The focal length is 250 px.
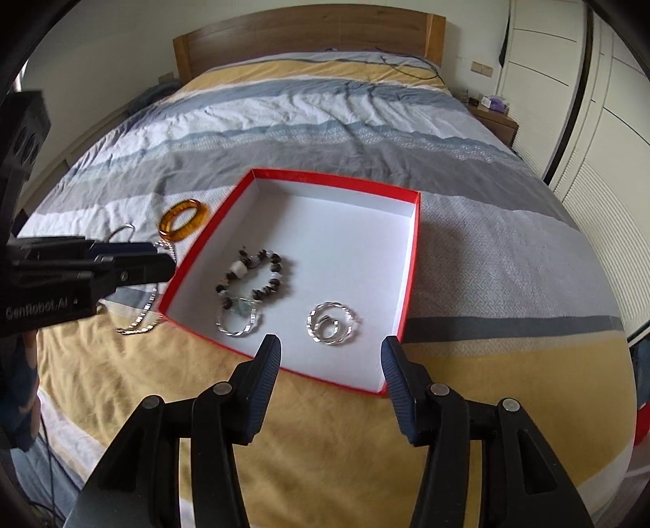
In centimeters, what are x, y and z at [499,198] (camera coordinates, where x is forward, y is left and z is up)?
(30.8, -25.9, 12.2)

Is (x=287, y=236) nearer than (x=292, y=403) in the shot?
No

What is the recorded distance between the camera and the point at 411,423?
65mm

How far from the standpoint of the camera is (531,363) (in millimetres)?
169

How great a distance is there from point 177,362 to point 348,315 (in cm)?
16.3

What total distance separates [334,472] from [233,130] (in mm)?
630

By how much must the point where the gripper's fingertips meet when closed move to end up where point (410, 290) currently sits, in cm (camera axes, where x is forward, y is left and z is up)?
(5.6, -6.0, 2.6)

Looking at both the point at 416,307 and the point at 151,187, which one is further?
the point at 151,187

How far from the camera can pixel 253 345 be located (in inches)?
7.99

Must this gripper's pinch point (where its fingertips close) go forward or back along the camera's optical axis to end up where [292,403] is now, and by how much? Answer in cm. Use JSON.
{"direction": "forward", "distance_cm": 4.4}

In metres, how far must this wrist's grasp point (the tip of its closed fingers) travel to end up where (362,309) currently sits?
0.093

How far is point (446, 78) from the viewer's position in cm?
115.9

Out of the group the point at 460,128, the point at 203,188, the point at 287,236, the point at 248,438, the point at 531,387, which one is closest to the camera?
the point at 248,438

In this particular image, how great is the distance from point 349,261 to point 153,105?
5.176 feet

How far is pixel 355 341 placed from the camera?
0.202m

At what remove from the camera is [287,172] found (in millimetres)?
272

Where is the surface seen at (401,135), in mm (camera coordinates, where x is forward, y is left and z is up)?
(428, -140, 281)

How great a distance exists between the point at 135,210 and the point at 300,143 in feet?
1.044

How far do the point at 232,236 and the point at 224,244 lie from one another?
1.4 cm

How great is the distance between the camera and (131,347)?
7.57 inches

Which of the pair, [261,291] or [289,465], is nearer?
[289,465]

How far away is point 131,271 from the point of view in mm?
107

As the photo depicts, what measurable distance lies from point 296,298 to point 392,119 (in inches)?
20.72

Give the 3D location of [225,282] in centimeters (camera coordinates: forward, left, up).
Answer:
(23.4, 10.4, -0.5)

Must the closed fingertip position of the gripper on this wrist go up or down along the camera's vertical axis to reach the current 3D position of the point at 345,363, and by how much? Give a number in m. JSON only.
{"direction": "down", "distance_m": 0.032}

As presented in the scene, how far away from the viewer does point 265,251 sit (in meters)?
0.249

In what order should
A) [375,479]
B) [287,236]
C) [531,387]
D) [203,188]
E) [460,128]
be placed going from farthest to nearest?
[460,128] → [203,188] → [287,236] → [531,387] → [375,479]
